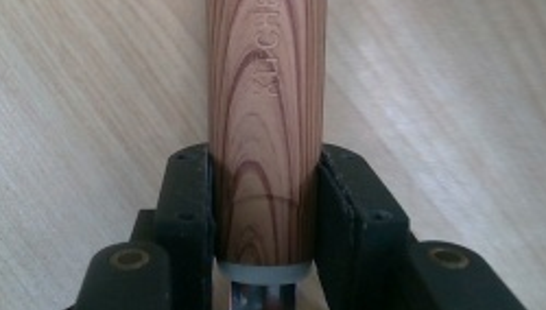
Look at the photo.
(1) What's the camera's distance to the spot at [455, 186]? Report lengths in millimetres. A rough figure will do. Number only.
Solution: 116
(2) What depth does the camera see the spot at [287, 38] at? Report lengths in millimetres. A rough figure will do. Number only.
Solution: 83
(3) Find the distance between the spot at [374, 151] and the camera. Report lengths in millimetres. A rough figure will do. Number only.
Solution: 114
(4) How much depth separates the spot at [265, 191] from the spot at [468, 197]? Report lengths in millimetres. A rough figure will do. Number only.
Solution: 34
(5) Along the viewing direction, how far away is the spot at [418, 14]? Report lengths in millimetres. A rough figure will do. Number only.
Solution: 112
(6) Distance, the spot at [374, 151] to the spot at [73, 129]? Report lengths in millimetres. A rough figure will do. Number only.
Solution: 71
